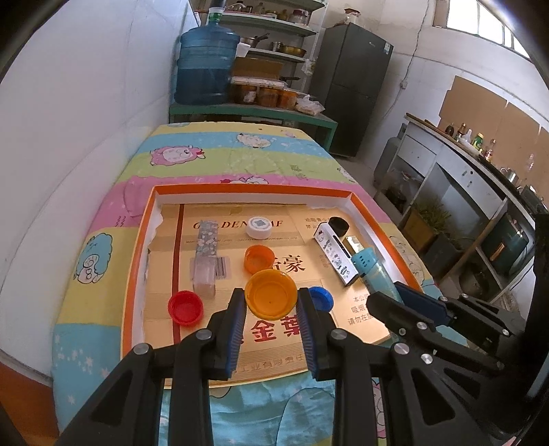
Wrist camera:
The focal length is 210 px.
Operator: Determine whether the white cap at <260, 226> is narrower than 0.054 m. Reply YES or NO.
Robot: YES
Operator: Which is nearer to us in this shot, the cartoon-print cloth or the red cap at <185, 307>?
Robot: The cartoon-print cloth is closer to the camera.
